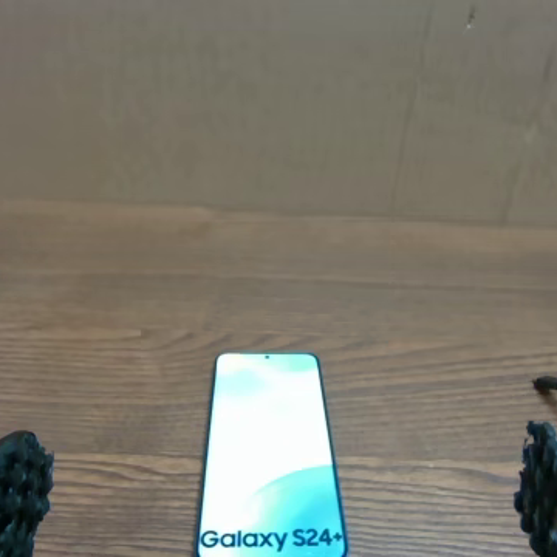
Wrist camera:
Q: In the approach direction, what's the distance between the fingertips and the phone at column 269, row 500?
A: about 11.6 cm
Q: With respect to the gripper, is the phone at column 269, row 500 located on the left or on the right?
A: left
